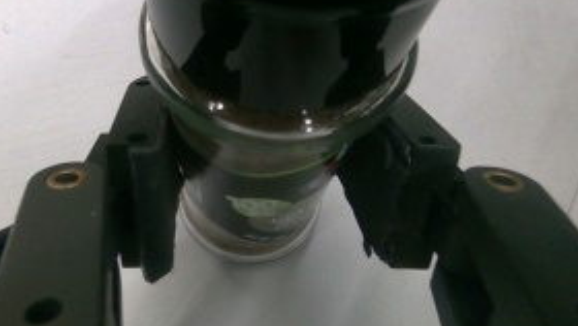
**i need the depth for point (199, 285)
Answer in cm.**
12.4 cm

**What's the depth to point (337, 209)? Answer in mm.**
140 mm

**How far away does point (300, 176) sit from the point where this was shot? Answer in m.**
0.072 m

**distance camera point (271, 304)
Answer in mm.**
125 mm

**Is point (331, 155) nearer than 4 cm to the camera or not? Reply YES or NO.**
NO

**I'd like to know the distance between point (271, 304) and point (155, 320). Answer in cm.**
3.2 cm

